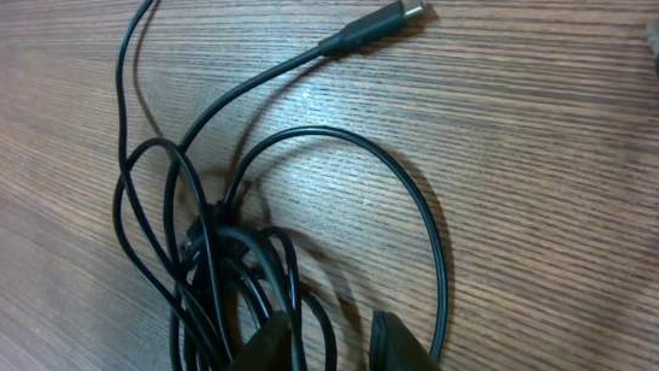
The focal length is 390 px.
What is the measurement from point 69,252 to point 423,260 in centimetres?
20.9

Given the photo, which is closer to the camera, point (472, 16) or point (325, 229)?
point (472, 16)

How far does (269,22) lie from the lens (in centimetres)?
17.2

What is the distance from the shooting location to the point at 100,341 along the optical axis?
0.210 meters

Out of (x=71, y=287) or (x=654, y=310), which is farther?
(x=71, y=287)

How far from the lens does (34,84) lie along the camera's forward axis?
265mm

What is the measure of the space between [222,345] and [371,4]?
0.148 m

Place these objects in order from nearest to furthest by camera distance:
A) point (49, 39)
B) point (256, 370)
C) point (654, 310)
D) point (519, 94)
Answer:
point (256, 370) < point (654, 310) < point (519, 94) < point (49, 39)

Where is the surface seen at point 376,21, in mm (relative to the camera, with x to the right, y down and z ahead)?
(17, -59, 139)

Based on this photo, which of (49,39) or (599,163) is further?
(49,39)

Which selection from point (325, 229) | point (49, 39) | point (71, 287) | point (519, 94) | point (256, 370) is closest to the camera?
point (256, 370)

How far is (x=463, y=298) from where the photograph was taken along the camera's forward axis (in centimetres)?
12.5

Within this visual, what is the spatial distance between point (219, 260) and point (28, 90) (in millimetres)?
215

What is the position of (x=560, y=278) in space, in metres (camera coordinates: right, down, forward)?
(0.068, 0.027, 0.112)

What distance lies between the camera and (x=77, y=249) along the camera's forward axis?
22.6 cm

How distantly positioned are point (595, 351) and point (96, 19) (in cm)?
28.9

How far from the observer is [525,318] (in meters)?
0.116

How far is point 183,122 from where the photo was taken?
0.193 metres

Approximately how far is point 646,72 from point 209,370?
0.187 m

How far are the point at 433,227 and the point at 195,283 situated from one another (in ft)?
0.344

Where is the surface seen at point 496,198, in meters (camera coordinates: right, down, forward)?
(0.053, 0.004, 0.122)

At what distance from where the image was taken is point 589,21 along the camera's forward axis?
0.114 metres

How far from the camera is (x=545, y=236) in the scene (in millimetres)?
115
